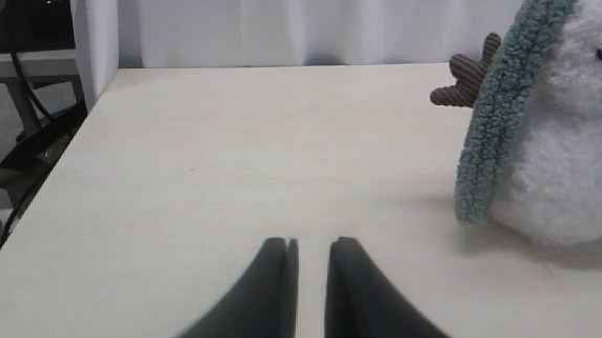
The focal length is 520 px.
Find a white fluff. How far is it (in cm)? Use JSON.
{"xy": [579, 181], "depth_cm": 34.0}
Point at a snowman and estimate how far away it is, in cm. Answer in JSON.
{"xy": [558, 162], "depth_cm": 34.3}
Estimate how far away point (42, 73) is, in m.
0.77
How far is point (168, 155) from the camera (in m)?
0.51
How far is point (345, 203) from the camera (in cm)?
44.3
